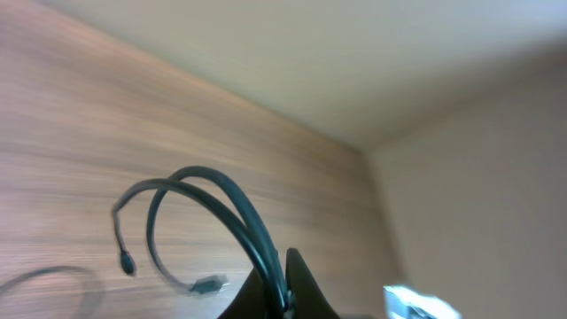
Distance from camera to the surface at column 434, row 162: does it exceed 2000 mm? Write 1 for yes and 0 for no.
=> 0
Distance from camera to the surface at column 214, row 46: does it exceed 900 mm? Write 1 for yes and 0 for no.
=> 0
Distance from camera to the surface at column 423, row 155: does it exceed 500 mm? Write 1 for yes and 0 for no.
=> 1
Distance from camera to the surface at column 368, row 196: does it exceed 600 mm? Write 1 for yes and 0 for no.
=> 1
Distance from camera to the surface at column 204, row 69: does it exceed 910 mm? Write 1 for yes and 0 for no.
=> 0
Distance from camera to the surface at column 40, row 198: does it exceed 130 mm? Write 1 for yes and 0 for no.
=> 1
